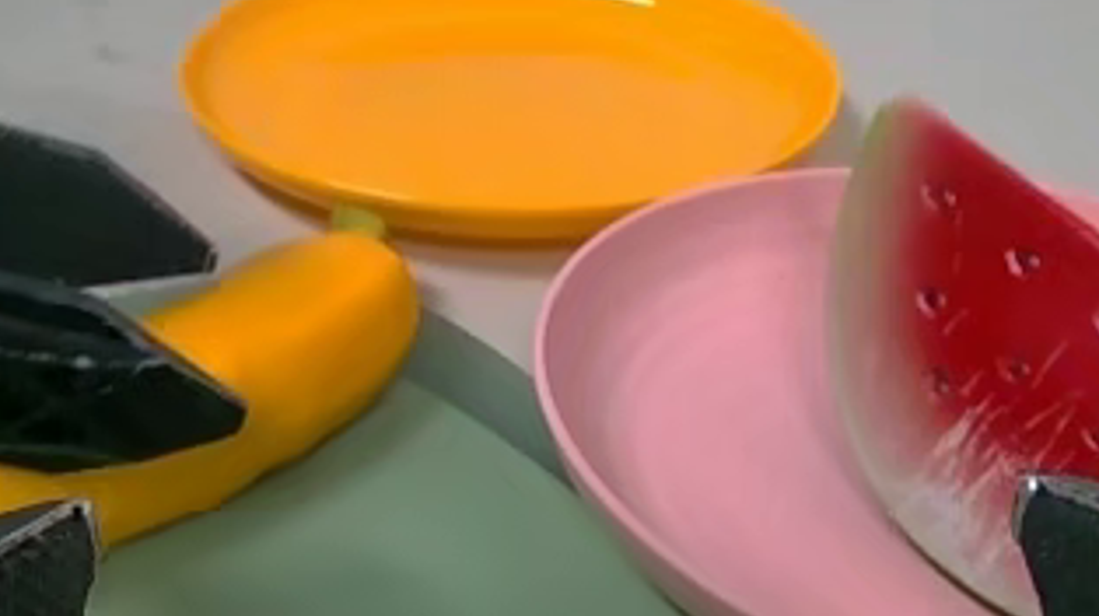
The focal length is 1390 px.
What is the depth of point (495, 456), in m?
0.281
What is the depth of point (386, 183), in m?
0.382
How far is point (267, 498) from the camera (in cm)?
26.9
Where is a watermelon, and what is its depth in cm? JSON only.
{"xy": [1009, 348], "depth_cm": 23.9}
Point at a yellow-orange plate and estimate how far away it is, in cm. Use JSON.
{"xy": [400, 54], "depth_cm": 45.7}
